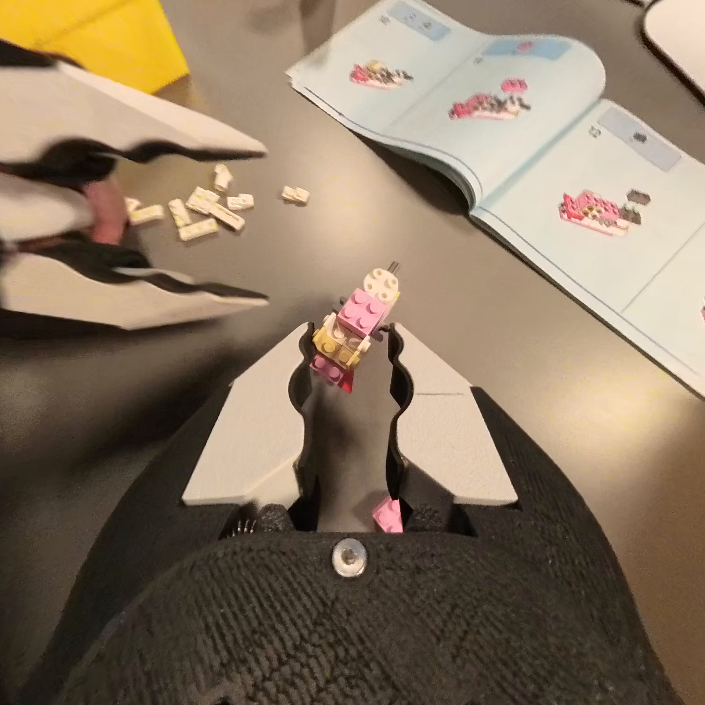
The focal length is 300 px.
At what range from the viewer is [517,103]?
180 millimetres

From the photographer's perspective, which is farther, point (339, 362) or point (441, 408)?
point (339, 362)

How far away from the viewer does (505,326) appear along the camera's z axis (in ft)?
0.56

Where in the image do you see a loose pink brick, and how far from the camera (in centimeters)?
(387, 515), 14.2 centimeters

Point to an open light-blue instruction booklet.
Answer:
(534, 133)

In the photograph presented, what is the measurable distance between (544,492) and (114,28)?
1.125ft

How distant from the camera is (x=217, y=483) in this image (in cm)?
6.6

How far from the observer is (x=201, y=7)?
0.26 metres

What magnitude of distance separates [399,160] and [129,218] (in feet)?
0.63

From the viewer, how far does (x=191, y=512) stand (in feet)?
0.20

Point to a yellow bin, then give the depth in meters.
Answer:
[114, 38], 0.200 meters

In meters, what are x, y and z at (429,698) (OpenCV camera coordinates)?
(0.010, 0.043, 0.037)

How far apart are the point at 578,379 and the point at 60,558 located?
0.971ft

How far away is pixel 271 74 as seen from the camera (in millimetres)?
235

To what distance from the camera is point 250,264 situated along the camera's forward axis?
195 mm

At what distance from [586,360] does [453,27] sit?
27.2 centimetres

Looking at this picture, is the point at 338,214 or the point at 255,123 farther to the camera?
the point at 255,123

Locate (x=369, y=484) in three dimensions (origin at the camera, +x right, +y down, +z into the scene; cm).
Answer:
(0.9, 7.0, 15.7)

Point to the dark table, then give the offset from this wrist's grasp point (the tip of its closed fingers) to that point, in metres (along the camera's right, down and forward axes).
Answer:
(438, 267), offset (0.054, -0.040, 0.031)

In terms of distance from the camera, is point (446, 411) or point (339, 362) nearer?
point (446, 411)

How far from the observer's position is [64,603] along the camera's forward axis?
153 mm
